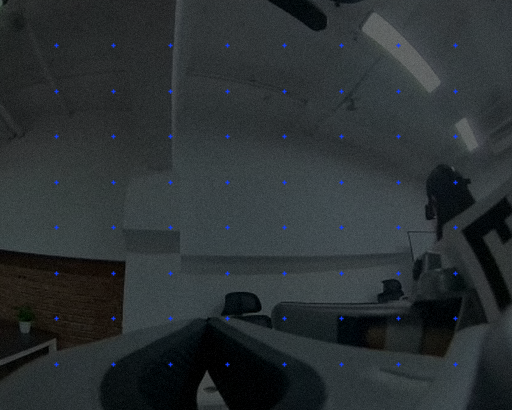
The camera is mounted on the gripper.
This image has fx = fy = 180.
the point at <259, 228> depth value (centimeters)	158
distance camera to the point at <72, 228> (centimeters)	98
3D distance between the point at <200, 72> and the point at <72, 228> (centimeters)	182
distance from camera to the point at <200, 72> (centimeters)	156
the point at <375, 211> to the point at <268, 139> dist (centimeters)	168
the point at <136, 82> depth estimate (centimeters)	69
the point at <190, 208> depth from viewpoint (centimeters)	141
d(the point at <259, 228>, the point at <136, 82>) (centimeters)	133
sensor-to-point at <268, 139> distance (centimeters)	210
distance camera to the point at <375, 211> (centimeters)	240
